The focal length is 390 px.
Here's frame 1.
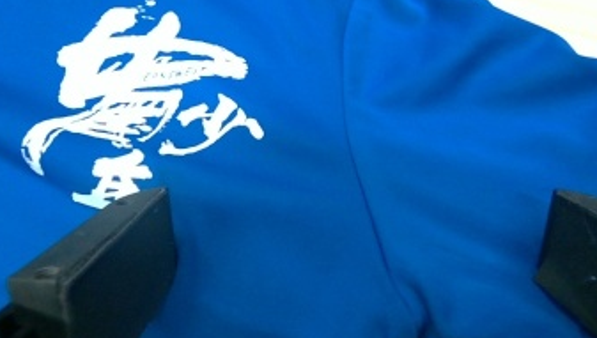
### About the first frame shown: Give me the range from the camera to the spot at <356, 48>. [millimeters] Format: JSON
{"value_mm": 113}

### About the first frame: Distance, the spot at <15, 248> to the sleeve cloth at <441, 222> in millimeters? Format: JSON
{"value_mm": 97}

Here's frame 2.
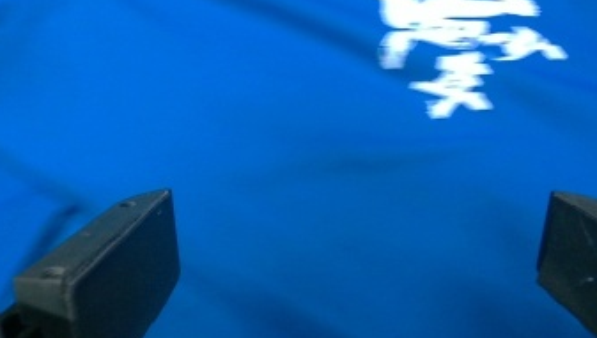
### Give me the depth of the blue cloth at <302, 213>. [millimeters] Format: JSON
{"value_mm": 132}

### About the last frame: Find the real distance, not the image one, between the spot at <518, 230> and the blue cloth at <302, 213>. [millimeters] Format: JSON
{"value_mm": 70}

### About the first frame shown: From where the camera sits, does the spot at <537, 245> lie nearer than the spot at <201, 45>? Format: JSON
{"value": true}

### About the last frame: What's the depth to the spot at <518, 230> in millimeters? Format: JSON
{"value_mm": 118}

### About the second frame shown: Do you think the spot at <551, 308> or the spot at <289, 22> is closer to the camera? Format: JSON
{"value": "spot at <551, 308>"}

